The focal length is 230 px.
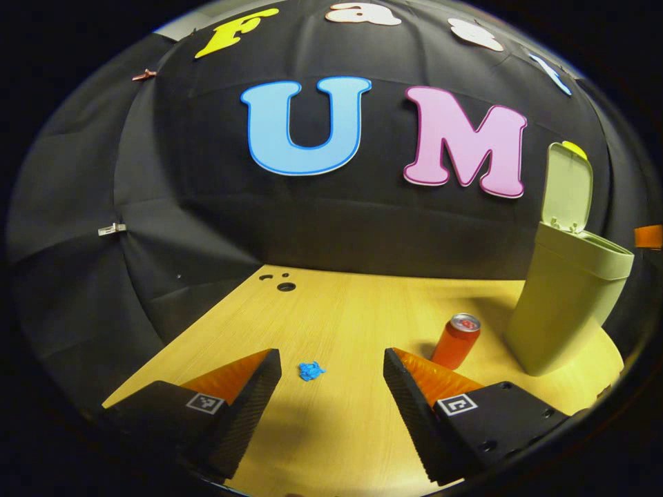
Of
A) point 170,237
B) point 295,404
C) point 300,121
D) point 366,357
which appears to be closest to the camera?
point 295,404

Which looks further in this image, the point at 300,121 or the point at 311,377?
the point at 300,121

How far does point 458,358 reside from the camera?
280 millimetres

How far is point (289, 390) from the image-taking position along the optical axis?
27.1cm

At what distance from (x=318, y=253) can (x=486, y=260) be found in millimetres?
541

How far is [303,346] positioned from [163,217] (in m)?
0.60

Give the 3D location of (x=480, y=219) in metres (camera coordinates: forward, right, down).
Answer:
(0.523, 0.422, -0.098)

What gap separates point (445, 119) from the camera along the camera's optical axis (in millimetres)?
405

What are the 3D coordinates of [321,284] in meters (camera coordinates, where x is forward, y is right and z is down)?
(0.628, -0.029, 0.118)

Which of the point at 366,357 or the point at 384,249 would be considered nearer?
the point at 366,357

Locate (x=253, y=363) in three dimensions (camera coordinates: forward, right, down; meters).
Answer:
(0.116, -0.049, 0.082)

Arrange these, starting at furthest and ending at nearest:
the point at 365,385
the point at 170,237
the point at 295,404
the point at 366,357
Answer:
the point at 170,237
the point at 366,357
the point at 365,385
the point at 295,404

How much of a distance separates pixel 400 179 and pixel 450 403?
538 millimetres

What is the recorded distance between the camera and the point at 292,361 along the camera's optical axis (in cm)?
33.8

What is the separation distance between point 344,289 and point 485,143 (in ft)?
1.97

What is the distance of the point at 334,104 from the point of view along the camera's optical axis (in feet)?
1.43

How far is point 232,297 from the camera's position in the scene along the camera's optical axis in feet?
1.76

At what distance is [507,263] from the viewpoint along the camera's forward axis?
556 millimetres

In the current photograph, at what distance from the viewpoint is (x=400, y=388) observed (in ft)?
0.33

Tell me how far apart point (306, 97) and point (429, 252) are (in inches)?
23.06

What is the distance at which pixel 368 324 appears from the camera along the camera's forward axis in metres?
0.45

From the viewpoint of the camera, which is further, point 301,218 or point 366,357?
point 301,218

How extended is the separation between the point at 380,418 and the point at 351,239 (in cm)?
49.7
